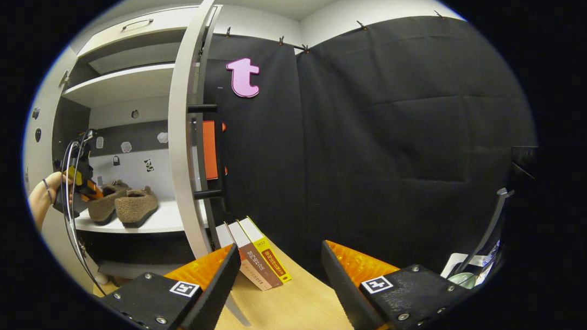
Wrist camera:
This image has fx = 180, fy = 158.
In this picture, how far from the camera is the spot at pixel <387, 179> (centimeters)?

Roughly 77.0 centimeters

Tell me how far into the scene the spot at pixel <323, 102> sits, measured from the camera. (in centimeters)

Roughly 106.6 centimeters

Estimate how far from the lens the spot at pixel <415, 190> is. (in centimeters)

Roughly 65.6 centimeters

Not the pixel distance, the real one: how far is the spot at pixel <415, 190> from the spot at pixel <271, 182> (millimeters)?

Roughly 779 millimeters

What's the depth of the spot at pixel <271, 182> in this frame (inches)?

Roughly 39.8 inches

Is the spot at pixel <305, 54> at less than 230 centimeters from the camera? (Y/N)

Y

